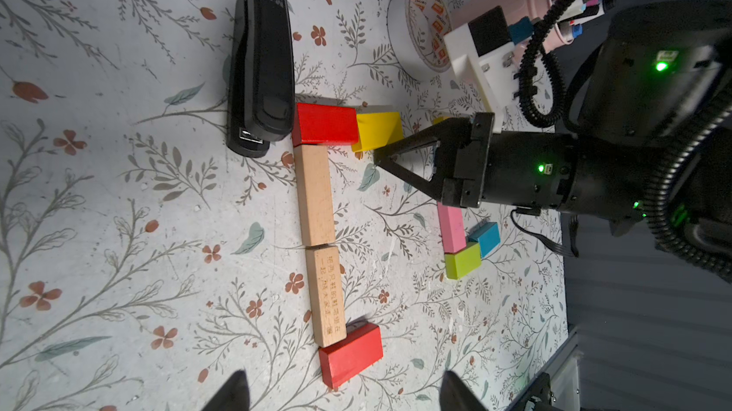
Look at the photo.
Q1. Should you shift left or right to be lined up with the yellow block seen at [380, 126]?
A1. Right.

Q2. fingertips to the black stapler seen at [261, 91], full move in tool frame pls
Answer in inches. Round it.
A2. 2 inches left; 3 inches up; 5 inches forward.

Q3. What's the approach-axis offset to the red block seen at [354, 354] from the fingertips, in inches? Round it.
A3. Around 5 inches.

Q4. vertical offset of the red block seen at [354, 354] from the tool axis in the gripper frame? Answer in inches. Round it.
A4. 5 inches down.

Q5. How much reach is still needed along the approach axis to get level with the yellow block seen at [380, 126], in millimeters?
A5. Around 222 millimeters.

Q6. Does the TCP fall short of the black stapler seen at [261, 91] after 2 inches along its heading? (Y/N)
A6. Y.

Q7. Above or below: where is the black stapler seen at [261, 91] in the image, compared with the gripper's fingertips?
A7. Above.

